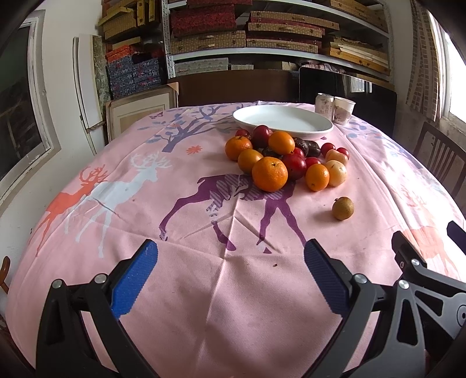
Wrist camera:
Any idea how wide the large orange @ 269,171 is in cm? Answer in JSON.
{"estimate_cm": 4.5}

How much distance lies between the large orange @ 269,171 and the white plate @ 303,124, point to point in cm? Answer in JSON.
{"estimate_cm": 32.7}

